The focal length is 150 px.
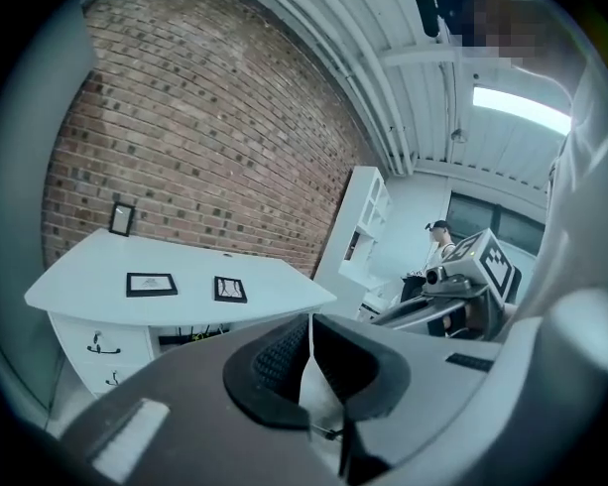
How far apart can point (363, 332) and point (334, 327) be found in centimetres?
1.9

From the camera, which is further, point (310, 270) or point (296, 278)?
point (310, 270)

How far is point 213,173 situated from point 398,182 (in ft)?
9.04

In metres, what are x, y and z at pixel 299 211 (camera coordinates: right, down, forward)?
(-0.044, -0.273, 1.286)

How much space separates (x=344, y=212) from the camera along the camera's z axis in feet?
5.06

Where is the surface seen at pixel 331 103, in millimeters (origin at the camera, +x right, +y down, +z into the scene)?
(257, -1339, 1106)

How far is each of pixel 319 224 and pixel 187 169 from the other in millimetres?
1211

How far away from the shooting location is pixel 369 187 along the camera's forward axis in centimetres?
140.8

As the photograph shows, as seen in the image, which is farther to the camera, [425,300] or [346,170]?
[346,170]

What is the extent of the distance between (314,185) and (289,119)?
0.60 m

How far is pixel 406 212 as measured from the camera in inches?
83.64

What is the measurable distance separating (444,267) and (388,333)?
16.1cm

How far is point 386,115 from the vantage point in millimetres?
1281

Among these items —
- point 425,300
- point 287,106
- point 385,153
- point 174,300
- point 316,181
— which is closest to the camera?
point 425,300

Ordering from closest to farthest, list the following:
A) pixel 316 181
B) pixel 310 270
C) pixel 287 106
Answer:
pixel 287 106, pixel 316 181, pixel 310 270

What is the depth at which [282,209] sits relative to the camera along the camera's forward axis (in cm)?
115.8

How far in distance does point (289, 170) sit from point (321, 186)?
0.42 meters

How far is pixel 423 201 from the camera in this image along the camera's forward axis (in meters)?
2.01

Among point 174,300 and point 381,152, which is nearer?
point 174,300

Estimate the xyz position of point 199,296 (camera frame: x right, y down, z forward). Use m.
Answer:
(-0.339, 0.173, 0.420)

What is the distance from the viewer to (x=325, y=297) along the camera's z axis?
2.662ft

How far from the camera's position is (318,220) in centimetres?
150.4

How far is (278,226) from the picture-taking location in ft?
3.88
